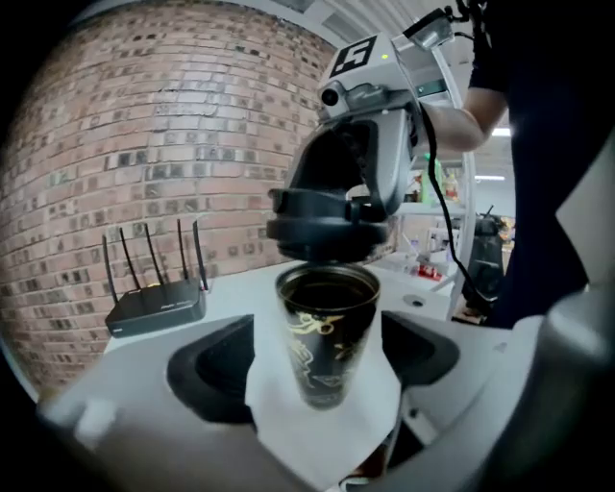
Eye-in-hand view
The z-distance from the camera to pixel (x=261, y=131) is 483 mm.
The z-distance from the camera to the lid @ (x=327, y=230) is 86 mm.
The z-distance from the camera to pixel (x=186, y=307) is 236 mm.
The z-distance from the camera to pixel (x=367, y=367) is 174 mm.
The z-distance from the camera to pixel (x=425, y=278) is 682 mm.
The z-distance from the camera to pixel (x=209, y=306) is 313 mm.
